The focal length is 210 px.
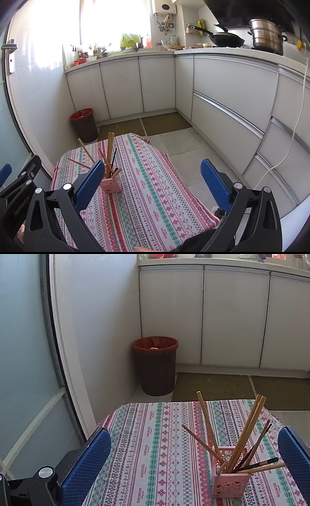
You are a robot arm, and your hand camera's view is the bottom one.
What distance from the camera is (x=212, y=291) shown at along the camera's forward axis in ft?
3.640

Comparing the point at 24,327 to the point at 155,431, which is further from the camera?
the point at 155,431

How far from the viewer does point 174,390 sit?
1.263 metres

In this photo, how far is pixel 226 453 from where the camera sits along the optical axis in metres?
0.394

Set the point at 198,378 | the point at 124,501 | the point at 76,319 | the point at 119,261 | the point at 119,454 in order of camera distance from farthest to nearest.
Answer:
the point at 198,378 > the point at 119,261 > the point at 76,319 > the point at 119,454 > the point at 124,501

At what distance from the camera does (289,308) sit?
1016mm

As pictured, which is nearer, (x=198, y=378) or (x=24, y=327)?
(x=24, y=327)

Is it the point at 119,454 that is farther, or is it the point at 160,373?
the point at 160,373

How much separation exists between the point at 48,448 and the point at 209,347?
112.4 cm

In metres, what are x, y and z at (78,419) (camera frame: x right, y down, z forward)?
(-0.210, 0.106, 0.529)

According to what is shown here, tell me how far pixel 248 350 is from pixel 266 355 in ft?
0.462

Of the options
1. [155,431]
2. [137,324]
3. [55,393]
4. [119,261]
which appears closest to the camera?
[55,393]

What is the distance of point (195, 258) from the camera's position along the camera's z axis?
1.026m

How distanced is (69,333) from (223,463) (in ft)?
1.490

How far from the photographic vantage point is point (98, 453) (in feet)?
0.337

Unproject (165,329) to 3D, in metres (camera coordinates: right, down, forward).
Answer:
(0.061, -0.323, 1.304)

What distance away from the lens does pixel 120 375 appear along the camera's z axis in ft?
3.540

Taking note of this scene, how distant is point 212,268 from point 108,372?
0.813 m

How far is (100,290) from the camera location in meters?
0.774

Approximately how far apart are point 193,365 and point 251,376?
41.5 cm

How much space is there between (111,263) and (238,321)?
32.16 inches

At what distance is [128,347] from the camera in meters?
1.158

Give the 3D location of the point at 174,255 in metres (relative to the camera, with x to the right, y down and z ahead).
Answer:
(0.099, -0.843, 1.221)
